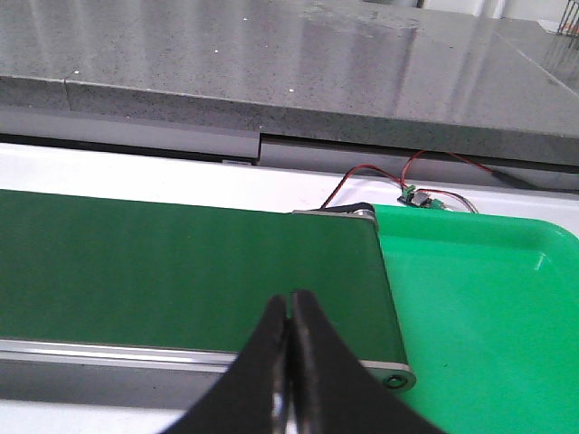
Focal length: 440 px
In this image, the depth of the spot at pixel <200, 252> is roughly 14 inches.
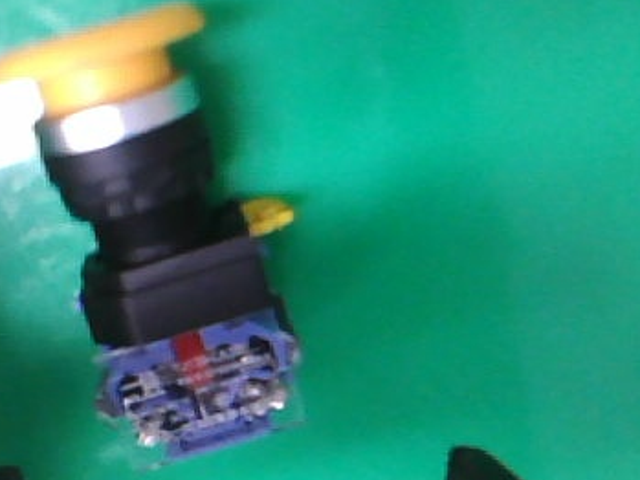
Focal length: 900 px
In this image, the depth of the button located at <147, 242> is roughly 6 inches.
